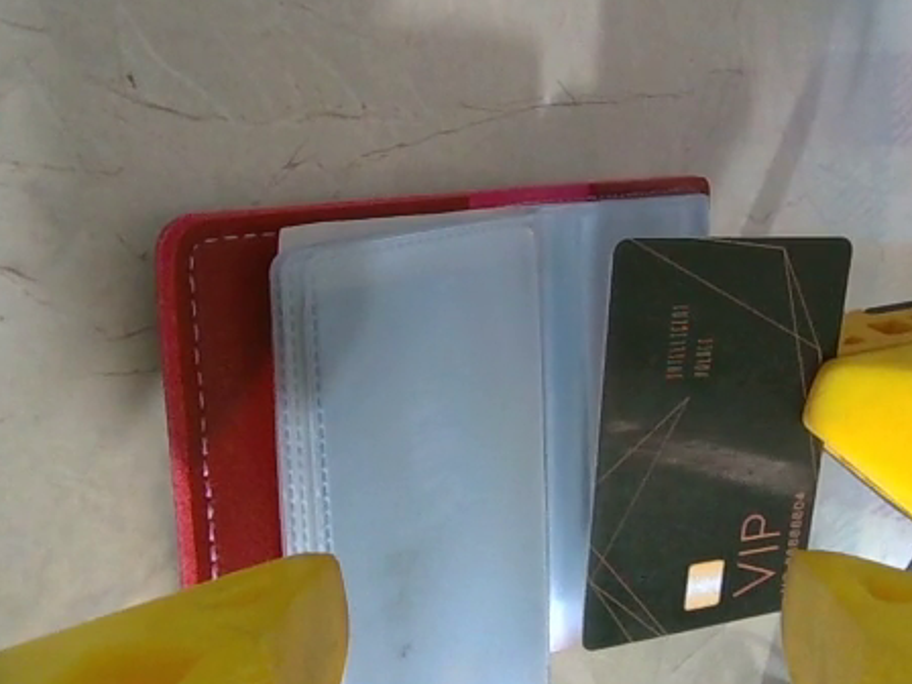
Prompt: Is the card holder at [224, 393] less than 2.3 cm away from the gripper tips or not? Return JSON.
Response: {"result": false}

